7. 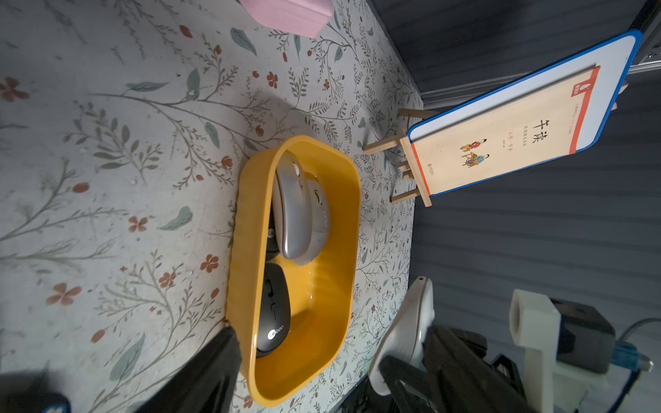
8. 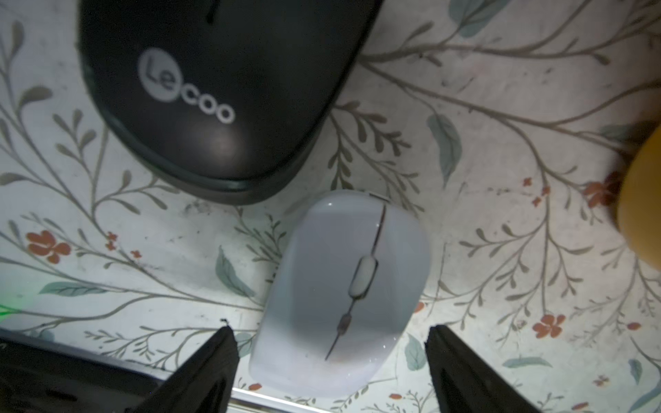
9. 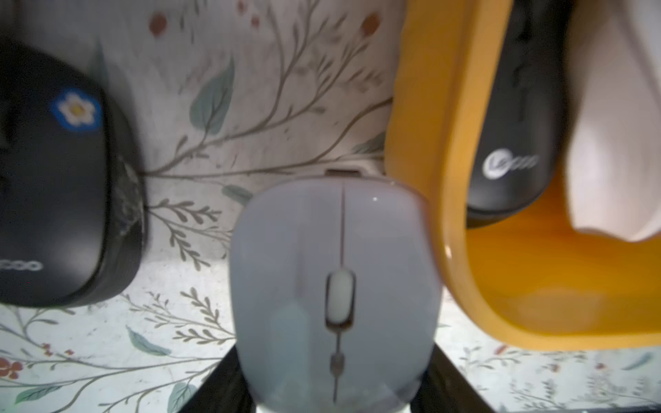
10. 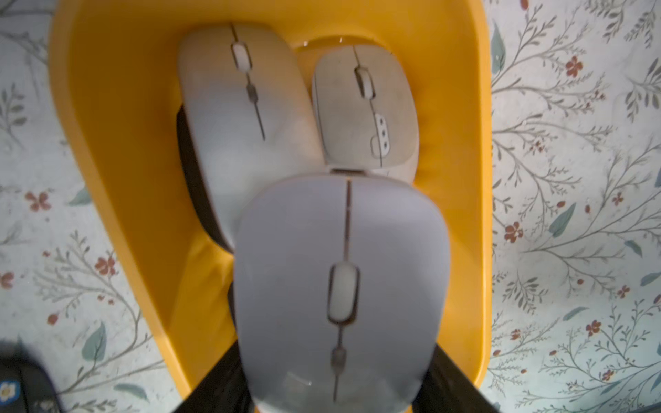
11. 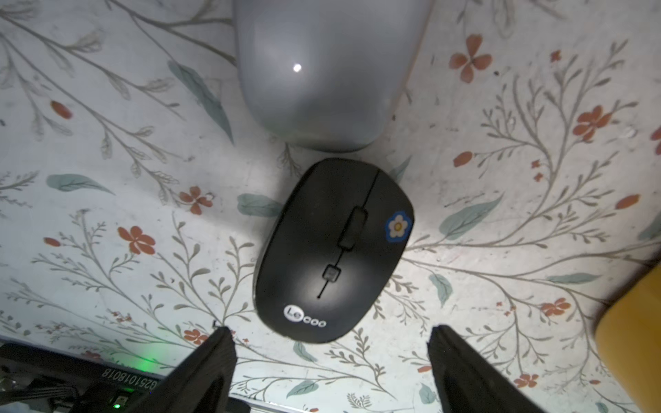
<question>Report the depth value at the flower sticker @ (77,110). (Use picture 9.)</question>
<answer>0.078 metres</answer>
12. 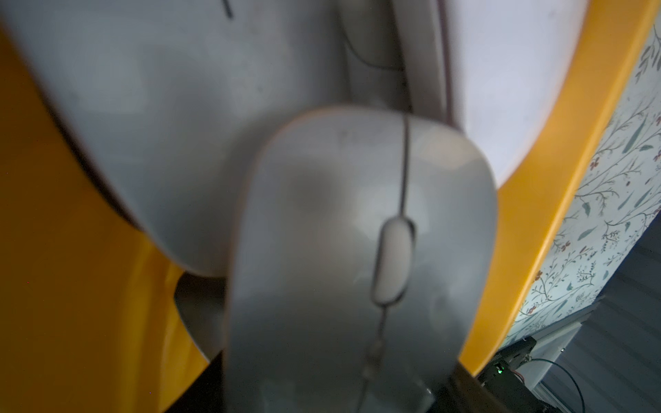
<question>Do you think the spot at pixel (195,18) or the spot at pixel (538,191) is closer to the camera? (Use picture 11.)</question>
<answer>the spot at pixel (195,18)</answer>
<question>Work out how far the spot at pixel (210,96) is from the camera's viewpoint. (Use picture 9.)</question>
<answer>0.097 metres</answer>
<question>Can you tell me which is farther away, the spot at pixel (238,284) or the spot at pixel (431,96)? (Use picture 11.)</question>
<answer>the spot at pixel (238,284)</answer>
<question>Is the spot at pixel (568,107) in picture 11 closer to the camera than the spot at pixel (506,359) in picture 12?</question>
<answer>yes</answer>
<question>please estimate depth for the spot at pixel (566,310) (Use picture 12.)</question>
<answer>0.378 metres</answer>
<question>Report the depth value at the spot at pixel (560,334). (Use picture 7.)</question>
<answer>0.142 metres</answer>
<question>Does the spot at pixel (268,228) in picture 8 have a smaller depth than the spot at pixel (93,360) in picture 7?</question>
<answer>yes</answer>
